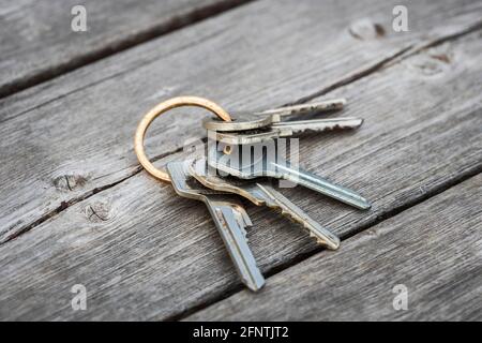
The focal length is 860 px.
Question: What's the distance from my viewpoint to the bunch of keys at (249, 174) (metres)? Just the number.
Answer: 0.275

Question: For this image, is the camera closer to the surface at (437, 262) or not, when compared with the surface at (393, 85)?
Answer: yes

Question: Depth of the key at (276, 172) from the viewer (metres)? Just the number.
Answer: 0.280

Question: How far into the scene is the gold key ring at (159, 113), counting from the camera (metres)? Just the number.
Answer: 0.287

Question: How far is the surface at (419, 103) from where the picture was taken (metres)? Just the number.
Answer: 0.315

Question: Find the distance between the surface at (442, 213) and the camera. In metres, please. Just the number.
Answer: 0.276

